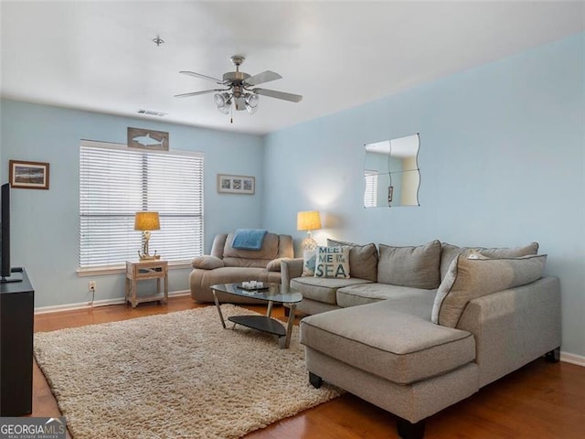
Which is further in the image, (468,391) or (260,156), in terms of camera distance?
(260,156)

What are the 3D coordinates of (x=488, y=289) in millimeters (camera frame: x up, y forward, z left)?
(-425, 2256, -1190)

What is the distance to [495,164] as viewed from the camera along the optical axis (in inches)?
133

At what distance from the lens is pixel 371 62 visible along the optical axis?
3.34 metres

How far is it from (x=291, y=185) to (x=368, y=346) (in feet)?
13.3

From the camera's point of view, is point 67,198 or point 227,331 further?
point 67,198

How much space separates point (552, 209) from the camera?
9.93 ft

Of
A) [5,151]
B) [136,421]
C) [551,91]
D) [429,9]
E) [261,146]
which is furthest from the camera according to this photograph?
[261,146]

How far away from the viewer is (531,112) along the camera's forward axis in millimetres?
3156

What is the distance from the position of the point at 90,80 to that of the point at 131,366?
2793 mm

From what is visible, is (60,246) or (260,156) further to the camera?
(260,156)

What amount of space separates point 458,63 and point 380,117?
1145 millimetres

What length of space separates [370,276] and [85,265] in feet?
12.1

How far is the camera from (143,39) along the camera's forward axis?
2.88m

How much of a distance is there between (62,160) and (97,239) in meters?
1.09

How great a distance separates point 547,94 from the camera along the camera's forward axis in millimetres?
3064

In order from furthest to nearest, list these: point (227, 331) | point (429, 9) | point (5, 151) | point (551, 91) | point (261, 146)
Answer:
point (261, 146), point (5, 151), point (227, 331), point (551, 91), point (429, 9)

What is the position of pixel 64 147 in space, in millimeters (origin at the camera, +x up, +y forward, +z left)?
(909, 4707, 2889)

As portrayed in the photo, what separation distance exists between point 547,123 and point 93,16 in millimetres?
3557

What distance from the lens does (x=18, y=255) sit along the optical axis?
174 inches

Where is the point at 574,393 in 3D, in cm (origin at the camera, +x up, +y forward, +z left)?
(-114, 243, -185)

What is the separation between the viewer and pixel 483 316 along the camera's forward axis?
214cm

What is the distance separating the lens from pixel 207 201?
19.4ft
